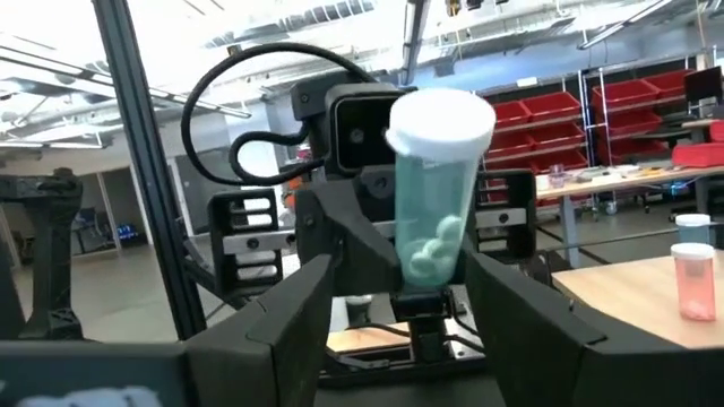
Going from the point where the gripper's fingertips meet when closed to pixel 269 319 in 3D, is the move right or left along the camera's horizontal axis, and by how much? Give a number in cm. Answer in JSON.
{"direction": "left", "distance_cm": 2.7}

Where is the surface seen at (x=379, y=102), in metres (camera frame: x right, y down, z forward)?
(0.009, -0.060, 0.212)

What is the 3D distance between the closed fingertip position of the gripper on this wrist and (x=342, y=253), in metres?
0.061

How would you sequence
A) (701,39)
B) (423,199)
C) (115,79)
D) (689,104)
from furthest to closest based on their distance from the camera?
(701,39) > (689,104) > (115,79) > (423,199)

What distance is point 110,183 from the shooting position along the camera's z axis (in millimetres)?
4451

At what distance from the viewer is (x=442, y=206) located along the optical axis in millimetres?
103

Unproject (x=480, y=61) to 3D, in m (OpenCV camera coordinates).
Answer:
(1.440, -1.777, 4.494)

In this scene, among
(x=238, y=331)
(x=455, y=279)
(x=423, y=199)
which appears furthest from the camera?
(x=455, y=279)

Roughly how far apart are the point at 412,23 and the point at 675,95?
2.920 meters

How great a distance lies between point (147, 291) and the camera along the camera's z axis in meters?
4.207

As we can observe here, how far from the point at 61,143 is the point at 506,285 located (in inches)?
217.07

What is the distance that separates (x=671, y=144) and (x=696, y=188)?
2.088ft

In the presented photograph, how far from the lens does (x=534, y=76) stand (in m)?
4.367

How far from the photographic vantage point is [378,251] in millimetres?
135

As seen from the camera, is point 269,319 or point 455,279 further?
point 455,279

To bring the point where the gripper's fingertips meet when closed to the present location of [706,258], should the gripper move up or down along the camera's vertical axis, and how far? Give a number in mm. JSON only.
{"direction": "down", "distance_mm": 25}

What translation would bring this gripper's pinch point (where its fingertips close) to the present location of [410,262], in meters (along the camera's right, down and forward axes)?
(0.005, 0.001, 0.012)

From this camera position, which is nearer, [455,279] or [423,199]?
[423,199]

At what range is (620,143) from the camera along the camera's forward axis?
12.627ft

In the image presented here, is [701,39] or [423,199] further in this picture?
[701,39]

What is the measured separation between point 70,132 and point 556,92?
5.622 m

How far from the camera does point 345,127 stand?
21.5 centimetres

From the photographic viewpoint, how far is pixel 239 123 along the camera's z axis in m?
4.827

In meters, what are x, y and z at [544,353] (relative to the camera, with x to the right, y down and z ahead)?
(0.034, 0.028, 0.067)

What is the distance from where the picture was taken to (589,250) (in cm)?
310.7

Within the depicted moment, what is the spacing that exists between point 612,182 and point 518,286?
8.352 ft

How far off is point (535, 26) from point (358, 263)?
201.72 inches
